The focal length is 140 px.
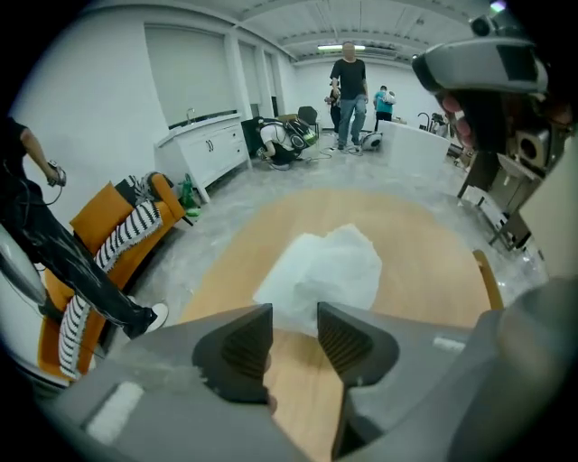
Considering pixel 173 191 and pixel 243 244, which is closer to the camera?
pixel 243 244

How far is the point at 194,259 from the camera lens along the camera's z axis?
0.81 m

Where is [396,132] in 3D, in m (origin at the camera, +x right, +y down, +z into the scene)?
(1.223, -1.204, 1.145)

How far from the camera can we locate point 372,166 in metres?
1.51

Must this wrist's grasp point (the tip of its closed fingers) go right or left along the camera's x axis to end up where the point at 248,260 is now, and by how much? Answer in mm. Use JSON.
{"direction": "left", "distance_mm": 79}

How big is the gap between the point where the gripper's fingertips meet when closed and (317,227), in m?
0.15

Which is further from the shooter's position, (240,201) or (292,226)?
(240,201)

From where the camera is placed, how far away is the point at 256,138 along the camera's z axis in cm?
200.3

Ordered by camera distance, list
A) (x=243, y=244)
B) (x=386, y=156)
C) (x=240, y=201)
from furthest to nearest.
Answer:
(x=386, y=156) > (x=240, y=201) > (x=243, y=244)

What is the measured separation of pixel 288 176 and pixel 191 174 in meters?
1.02

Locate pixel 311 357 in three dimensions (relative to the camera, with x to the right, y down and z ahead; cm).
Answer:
(2.0, 13.3, 11.6)

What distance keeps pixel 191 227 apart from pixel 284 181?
102.0 cm

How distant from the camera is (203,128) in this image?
3.337 feet

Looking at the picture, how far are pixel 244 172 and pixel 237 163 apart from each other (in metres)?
0.18

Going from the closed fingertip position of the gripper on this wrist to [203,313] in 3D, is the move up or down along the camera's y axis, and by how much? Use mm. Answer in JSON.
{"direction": "down", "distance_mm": 59}

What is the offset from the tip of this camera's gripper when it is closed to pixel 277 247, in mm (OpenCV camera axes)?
(-33, -31, 113)

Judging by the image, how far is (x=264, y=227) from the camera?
0.26m

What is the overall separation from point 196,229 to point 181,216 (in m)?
0.17

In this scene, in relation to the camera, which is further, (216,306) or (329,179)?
(329,179)

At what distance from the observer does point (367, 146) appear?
1945 mm

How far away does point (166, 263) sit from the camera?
0.81m

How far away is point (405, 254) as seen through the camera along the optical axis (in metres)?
0.18

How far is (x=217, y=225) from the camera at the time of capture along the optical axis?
1.02 m

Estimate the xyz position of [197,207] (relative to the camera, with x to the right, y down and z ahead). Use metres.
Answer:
(-1.016, -0.290, 1.268)

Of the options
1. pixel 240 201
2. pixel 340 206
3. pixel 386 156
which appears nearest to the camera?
pixel 340 206

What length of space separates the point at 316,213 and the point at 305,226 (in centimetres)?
4.4

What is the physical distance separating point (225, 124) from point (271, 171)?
31.56 inches
